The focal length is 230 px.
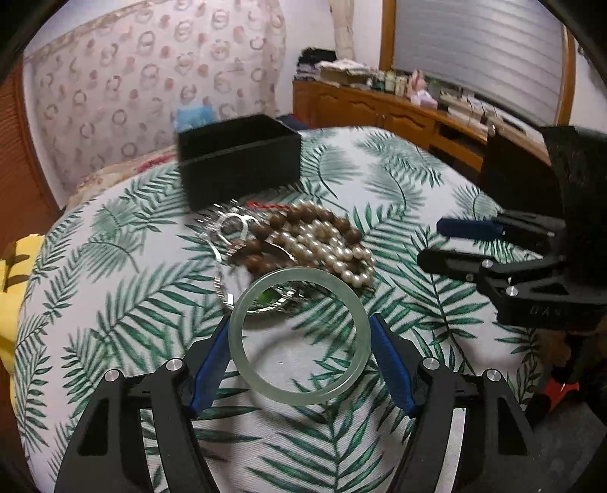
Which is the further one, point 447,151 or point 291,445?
point 447,151

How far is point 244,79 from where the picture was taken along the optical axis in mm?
1563

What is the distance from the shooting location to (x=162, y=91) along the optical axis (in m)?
1.283

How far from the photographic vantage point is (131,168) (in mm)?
956

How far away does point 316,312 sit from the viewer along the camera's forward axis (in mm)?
152

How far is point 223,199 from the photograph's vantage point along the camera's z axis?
0.743ft

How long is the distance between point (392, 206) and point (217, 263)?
183mm

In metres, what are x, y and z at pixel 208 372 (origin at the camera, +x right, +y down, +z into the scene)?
(-0.035, 0.042, 0.073)

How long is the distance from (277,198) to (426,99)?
141.6cm

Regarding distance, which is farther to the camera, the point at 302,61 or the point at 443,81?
the point at 302,61

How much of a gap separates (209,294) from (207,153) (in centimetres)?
22.3

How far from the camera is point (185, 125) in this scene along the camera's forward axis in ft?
5.073

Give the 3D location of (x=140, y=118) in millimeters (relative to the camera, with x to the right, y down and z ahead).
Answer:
(-1346, -1149, 1315)

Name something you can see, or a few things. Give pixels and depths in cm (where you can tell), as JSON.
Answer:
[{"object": "open black box", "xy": [239, 159], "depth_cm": 20.3}, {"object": "pale green jade bangle", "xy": [243, 364]}, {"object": "white pearl string", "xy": [334, 250]}]

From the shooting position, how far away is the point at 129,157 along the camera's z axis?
1.466 meters

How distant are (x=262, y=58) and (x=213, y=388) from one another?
7.591 ft

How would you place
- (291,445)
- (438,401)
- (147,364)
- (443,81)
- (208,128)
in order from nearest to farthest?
(438,401) → (291,445) → (147,364) → (208,128) → (443,81)

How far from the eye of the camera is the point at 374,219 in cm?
21.8
